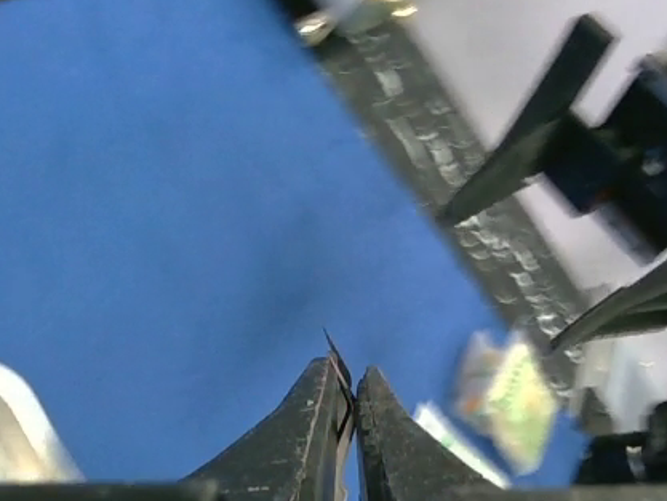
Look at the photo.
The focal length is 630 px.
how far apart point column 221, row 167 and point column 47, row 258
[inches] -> About 5.8 in.
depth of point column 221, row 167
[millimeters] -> About 449 mm.
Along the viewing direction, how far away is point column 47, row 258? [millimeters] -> About 339 mm.
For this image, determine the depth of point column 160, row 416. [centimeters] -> About 34.8 cm.
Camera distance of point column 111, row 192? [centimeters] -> About 38.1 cm.
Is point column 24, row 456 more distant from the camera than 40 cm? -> No.
